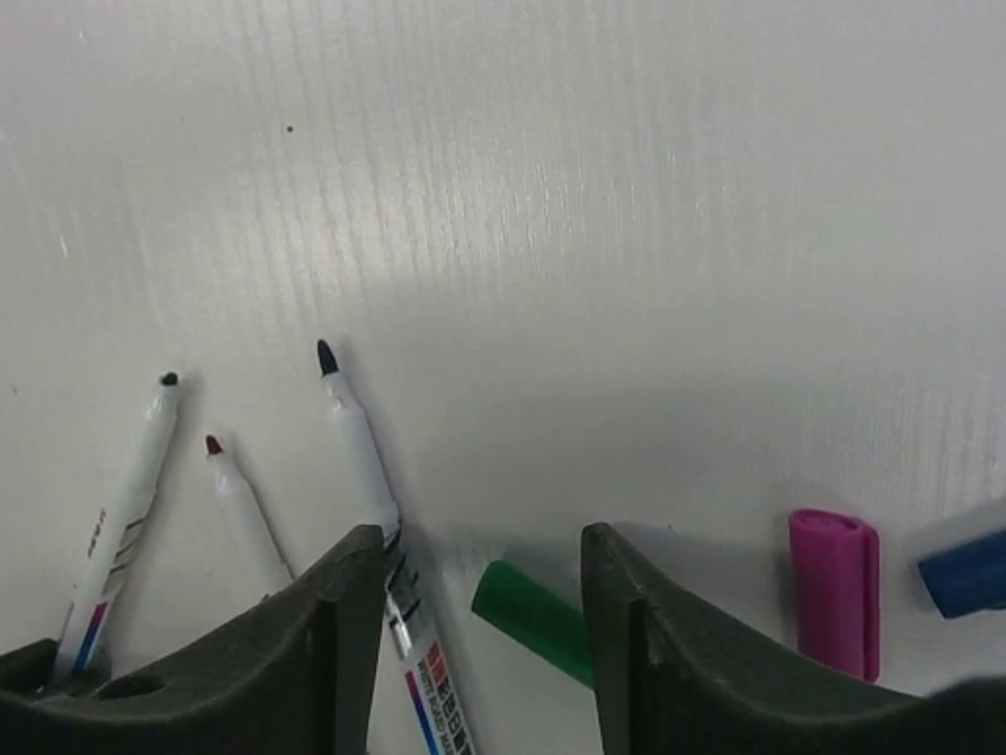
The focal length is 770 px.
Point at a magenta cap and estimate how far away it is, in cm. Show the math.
Position in the image: (835, 549)
Opposite edges: (798, 596), (878, 596)
Size in the image = 878 − 798 = 80 px
Real size ≈ 1.3 cm
Depth = focal length × real size / size in the image = 770 × 1.3 / 80 = 12.5 cm
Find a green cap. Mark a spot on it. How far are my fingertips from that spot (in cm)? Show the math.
Where the fingertips would meet: pixel (484, 542), depth ≈ 15.0 cm
Green cap: pixel (509, 601), depth ≈ 15.5 cm
Forward = object depth − fingertip depth = 15.5 − 15.0 = 0.5 cm
Right of the fingertips ≈ 0.5 cm
Down from the fingertips ≈ 1.3 cm
Distance = √(forward² + right² + down²) = √(0.5² + 0.5² + 1.3²) = 1.5 cm
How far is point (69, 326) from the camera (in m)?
0.17
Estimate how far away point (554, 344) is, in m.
0.14
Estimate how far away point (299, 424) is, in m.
0.16
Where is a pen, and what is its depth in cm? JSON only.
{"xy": [119, 523], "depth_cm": 18.2}
